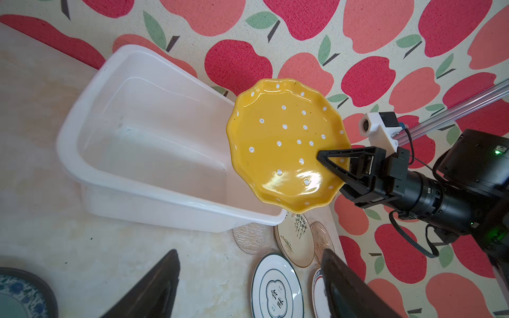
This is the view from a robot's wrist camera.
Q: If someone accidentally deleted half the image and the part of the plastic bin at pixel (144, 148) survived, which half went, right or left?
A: Right.
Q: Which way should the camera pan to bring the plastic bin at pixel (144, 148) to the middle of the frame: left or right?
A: Left.
